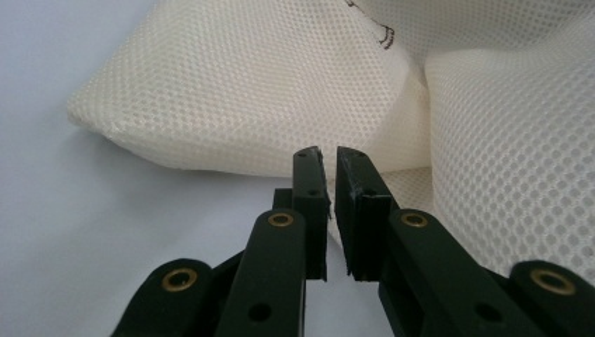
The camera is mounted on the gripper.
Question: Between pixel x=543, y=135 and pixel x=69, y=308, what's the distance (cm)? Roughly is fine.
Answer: About 23 cm

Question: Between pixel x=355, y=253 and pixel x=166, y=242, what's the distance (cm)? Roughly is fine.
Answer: About 11 cm

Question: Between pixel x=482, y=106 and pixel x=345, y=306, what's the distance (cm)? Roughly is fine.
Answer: About 14 cm

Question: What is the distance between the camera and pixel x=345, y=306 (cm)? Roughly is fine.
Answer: About 17 cm

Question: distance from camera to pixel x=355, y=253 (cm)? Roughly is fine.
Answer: About 9 cm

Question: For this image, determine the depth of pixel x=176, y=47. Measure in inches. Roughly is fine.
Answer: About 7 in

